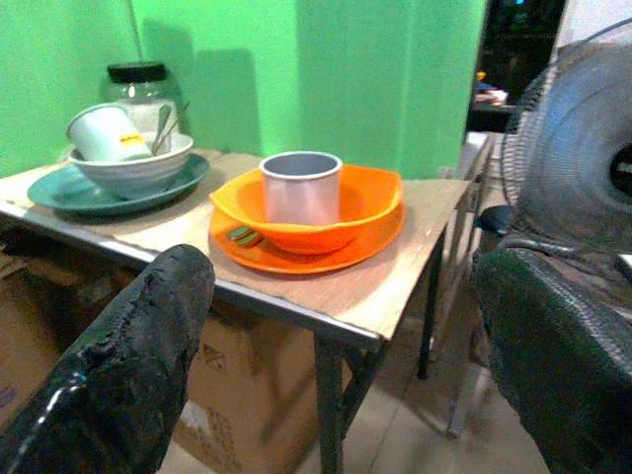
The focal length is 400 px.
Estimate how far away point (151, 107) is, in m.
0.664
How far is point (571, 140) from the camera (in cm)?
66.0
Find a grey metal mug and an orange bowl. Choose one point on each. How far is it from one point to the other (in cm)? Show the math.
Grey metal mug: at (301, 185), depth ≈ 36.7 cm
Orange bowl: at (366, 201), depth ≈ 43.4 cm
Gap in the image plane ≈ 6.9 cm
Depth gap = 43.4 − 36.7 = 6.7 cm
Total distance = √(gap in the image plane² + depth gap²) = √(6.9² + 6.7²) = 9.6 cm
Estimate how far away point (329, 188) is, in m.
0.385
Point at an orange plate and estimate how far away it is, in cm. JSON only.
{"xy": [296, 259], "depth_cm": 37.0}
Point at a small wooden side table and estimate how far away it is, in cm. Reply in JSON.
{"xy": [396, 286], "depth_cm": 35.0}
